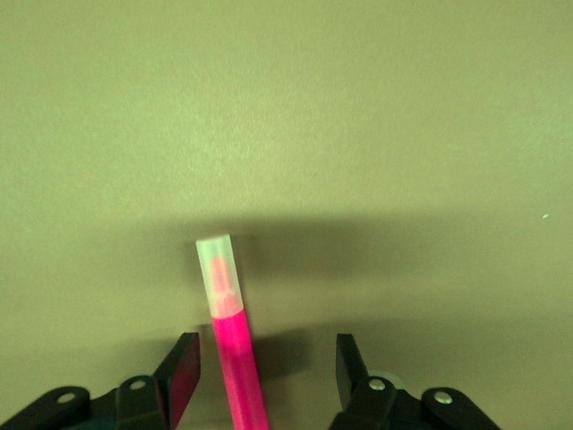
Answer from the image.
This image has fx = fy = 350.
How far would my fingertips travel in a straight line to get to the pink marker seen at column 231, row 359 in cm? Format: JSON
{"value_cm": 1.8}
